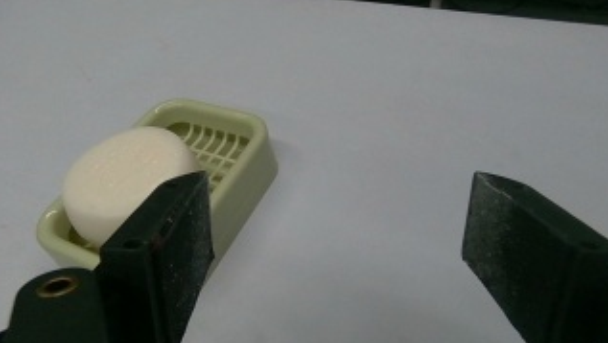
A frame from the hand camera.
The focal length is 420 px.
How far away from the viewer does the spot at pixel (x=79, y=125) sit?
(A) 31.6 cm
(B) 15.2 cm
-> A
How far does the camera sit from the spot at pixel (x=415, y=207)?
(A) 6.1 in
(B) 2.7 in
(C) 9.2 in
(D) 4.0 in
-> C
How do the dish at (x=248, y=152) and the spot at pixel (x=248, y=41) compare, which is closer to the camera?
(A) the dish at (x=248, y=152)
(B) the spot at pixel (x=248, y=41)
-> A
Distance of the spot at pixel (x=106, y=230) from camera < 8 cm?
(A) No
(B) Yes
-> A
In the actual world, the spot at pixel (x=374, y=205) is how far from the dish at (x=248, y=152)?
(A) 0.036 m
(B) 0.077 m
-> B
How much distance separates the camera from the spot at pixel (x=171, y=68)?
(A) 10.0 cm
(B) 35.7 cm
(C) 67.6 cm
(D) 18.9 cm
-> B
